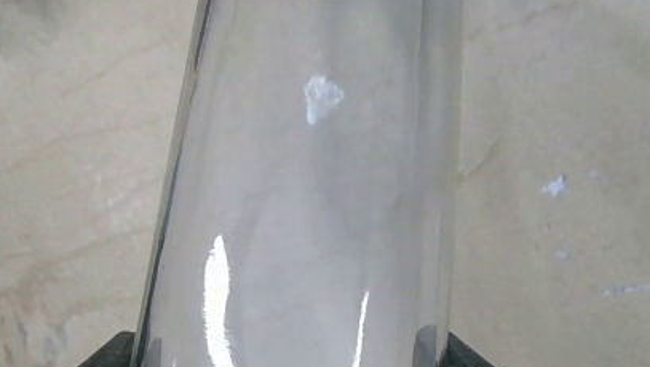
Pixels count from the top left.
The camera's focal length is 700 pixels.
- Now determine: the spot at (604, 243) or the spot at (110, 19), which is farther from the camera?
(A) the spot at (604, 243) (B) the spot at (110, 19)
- (B) the spot at (110, 19)
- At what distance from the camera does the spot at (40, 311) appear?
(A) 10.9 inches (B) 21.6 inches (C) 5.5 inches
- (A) 10.9 inches
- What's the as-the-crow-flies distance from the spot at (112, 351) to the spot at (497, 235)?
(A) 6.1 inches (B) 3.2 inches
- (A) 6.1 inches
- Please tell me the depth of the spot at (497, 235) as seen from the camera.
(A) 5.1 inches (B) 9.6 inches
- (B) 9.6 inches
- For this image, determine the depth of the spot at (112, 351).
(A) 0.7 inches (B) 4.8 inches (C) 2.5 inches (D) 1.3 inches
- (B) 4.8 inches
